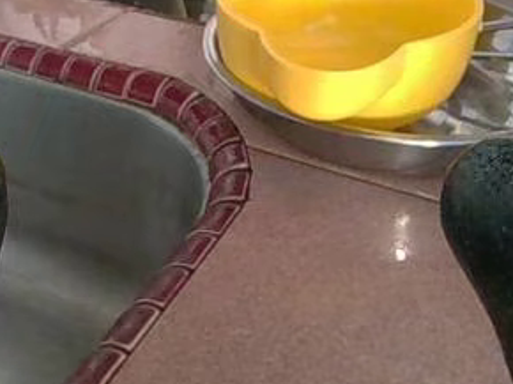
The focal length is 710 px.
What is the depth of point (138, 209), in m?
0.382
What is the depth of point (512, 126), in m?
0.295
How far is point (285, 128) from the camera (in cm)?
28.9
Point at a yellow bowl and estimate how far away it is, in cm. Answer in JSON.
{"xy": [344, 29], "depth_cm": 33.4}
